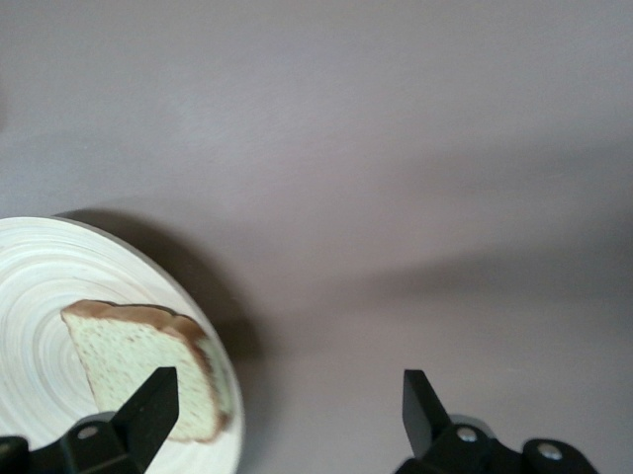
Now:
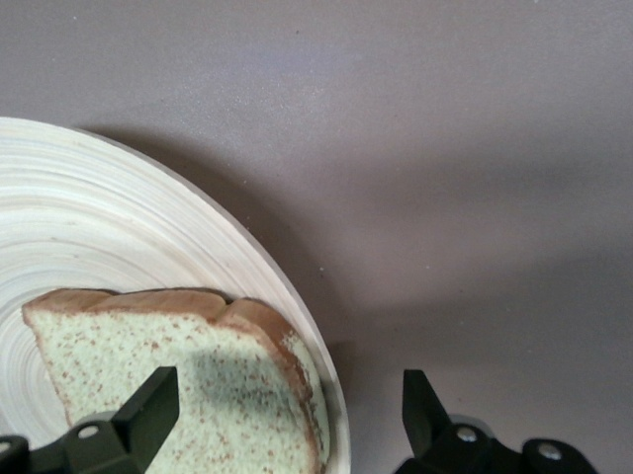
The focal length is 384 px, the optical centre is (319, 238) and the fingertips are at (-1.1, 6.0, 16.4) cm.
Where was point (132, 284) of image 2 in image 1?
[120, 300]
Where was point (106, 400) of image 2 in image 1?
[108, 369]
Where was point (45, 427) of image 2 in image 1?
[72, 389]
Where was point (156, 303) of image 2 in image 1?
[131, 315]
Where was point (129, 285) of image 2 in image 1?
[119, 301]
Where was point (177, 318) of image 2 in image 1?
[141, 325]
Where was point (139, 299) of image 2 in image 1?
[123, 312]
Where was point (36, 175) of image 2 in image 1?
[62, 244]
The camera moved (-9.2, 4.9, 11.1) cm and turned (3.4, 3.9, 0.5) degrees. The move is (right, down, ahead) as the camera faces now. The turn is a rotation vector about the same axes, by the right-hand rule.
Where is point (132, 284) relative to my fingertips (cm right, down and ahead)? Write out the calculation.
In image 1: (120, 300)
Lens distortion: small
Corrected for the turn = (120, 300) rotated by (-3.4, -3.9, -0.5) degrees = (84, 329)
Parallax in x = 84 - 132 = -48 px
Pixels from centre = 84 - 319 = -235 px
Depth = (focal length × move right - pixels from centre × move ahead) / parallax = (384 × (-9.2) - (-235) × 11.1) / (-48) = (-3532.8 - (-2608.5)) / (-48) = -924.3 / (-48) = 19.3 cm
Right of the camera = (x - centre x) × depth / focal length = (132 - 319) × 19.3 / 384 = -9.4 cm
Down from the camera = (y - centre y) × depth / focal length = (284 - 238) × 19.3 / 384 = 2.3 cm
From the fingertips = (right, down, depth) - fingertips = (-9.4, 2.3, 19.3) - (-1.1, 6.0, 16.4) = (-8.3, -3.7, 2.9) cm
Between the fingers? no
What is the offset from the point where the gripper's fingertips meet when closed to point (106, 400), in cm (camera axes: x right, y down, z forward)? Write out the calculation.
In image 1: (108, 369)
Lens distortion: small
Corrected for the turn = (108, 369) rotated by (-3.4, -3.9, -0.5) degrees = (68, 403)
Parallax in x = 68 - 106 = -38 px
Pixels from centre = 68 - 319 = -251 px
Depth = (focal length × move right - pixels from centre × move ahead) / parallax = (384 × (-9.2) - (-251) × 11.1) / (-38) = (-3532.8 - (-2786.1)) / (-38) = -746.7 / (-38) = 19.7 cm
Right of the camera = (x - centre x) × depth / focal length = (106 - 319) × 19.7 / 384 = -10.9 cm
Down from the camera = (y - centre y) × depth / focal length = (400 - 238) × 19.7 / 384 = 8.3 cm
From the fingertips = (right, down, depth) - fingertips = (-10.9, 8.3, 19.7) - (-1.1, 6.0, 16.4) = (-9.8, 2.3, 3.3) cm
Between the fingers? no
